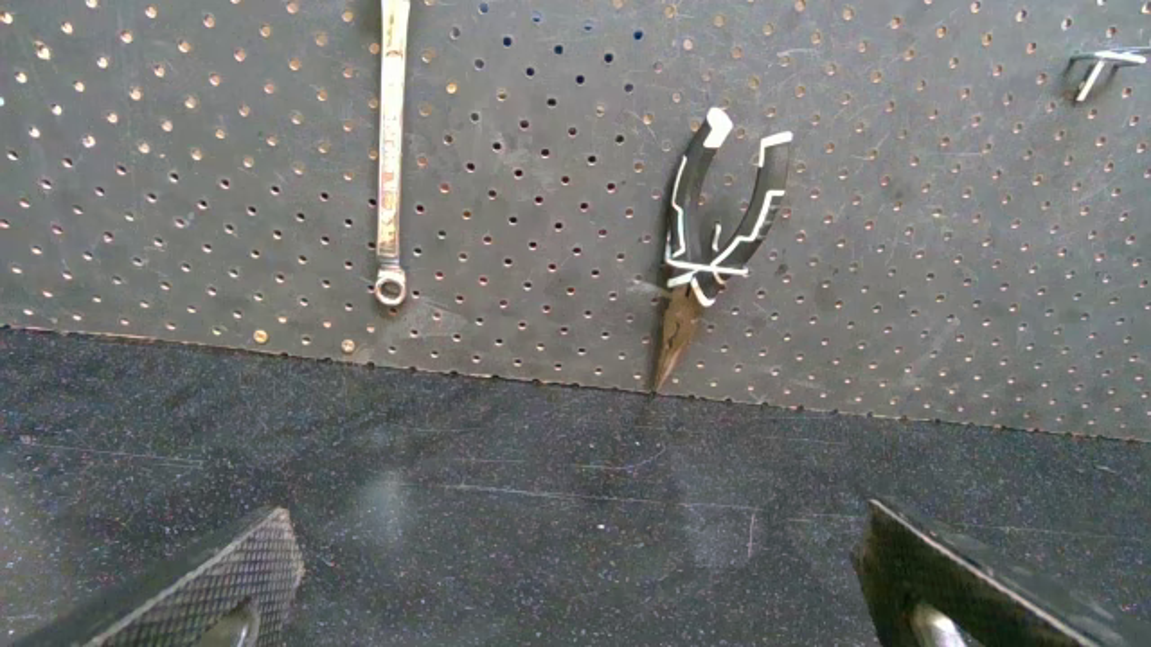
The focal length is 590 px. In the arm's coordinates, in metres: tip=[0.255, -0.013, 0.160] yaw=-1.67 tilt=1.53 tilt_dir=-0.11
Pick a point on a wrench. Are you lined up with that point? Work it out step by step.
Wrench: at (391, 153)
Going straight down, the gripper lands: below the picture
Gap right in the picture ~ -0.105 m
Gap up in the picture ~ 0.239 m
Picture right, in the arm's axes = (cos(yaw), sin(yaw)) = (cos(-1.67), sin(-1.67)) = (-0.099, -0.995)
Picture up, in the arm's axes = (-sin(yaw), cos(yaw)) = (0.995, -0.099)
Move = gap right * picture right + gap up * picture up = -0.105 * (-0.099, -0.995) + 0.239 * (0.995, -0.099) = (0.248, 0.081) m
Goal = tip + move = (0.255, -0.013) + (0.248, 0.081) = (0.503, 0.068) m
Distance to move = sqrt(0.248**2 + 0.081**2) = 0.261 m
Lined up (within 0.02 m)? 0.261 >= 0.02, so no
